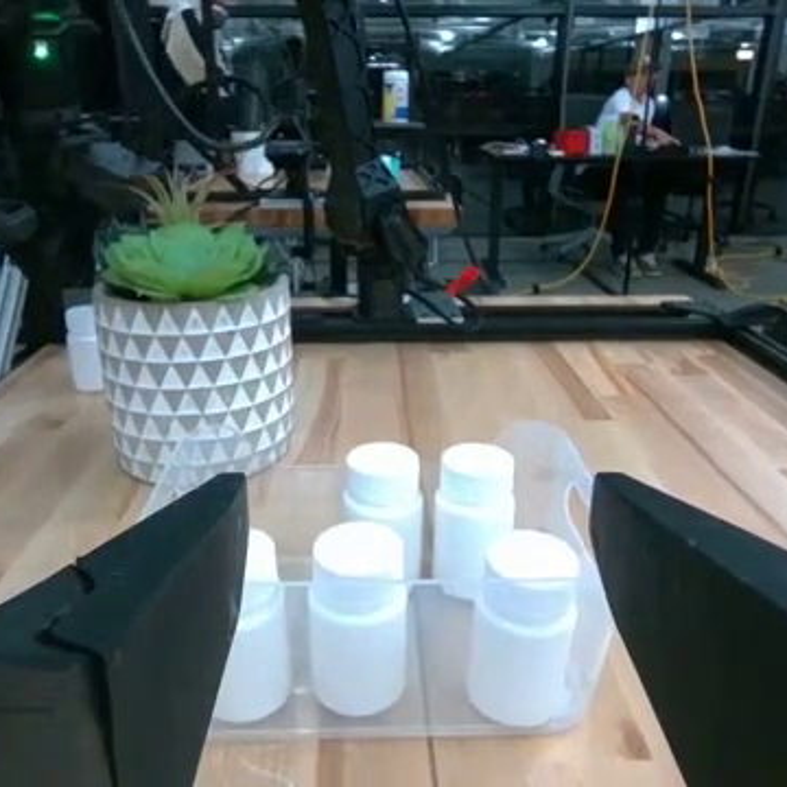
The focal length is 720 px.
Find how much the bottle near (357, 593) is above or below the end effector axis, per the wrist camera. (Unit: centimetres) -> Down 9.8 cm.
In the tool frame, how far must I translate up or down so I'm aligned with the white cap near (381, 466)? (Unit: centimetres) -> Down 9.7 cm.
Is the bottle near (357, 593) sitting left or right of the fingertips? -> Left.
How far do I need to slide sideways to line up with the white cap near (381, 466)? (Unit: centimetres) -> Left 0.6 cm.
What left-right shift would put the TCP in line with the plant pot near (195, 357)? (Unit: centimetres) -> Left 11.9 cm.
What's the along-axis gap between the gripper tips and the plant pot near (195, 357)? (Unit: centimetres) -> 32.1 cm.
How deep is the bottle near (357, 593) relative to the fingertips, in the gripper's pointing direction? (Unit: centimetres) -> 11.5 cm.
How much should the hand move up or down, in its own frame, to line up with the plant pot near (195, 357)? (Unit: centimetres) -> Down 7.7 cm.
